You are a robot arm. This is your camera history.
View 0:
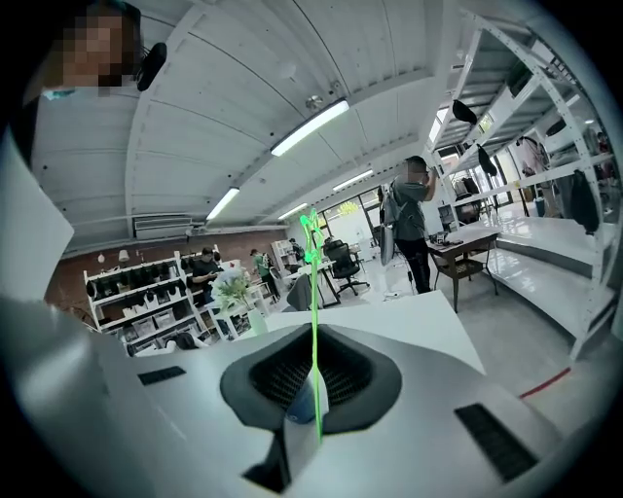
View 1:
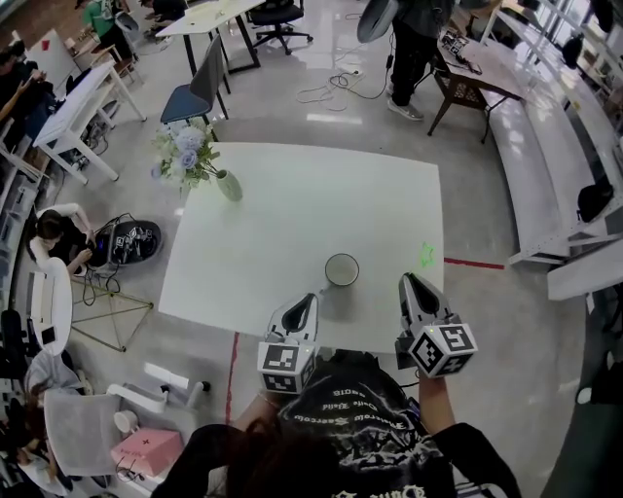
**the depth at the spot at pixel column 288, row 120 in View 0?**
6.3ft

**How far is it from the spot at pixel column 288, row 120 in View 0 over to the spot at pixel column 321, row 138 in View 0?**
3.1ft

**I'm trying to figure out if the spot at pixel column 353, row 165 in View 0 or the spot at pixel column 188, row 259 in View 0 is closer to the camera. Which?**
The spot at pixel column 188, row 259 in View 0

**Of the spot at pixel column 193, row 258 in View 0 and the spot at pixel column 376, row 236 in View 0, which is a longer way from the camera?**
The spot at pixel column 376, row 236 in View 0

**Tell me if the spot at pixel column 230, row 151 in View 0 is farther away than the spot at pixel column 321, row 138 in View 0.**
No

